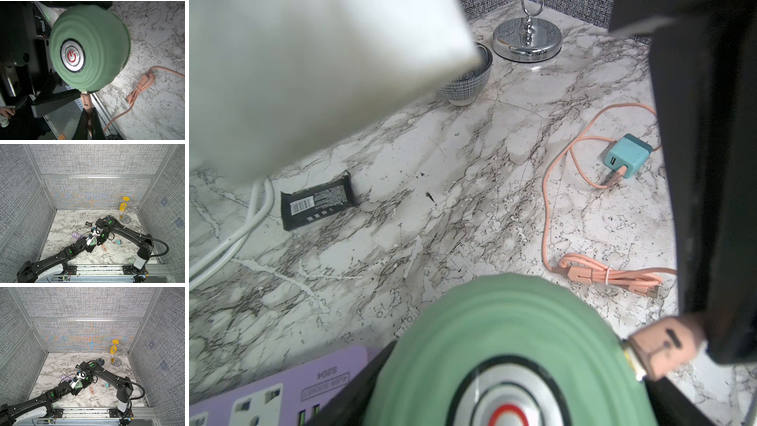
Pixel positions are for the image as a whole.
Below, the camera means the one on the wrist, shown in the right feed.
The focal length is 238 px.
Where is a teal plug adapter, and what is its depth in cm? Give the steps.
Position in the image: (626, 157)
Opposite edges: (611, 144), (642, 165)
Apparent size = sqrt((642 - 611)^2 + (165 - 144)^2) = 37 px
Real size: about 4.5 cm
Depth = focal length * real size / apparent size = 238 * 4.5 / 37 = 28.9 cm
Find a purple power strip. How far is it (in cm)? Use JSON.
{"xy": [249, 398], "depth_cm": 17.0}
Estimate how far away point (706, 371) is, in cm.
20.3
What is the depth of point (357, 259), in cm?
25.5
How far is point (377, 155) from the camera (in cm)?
33.3
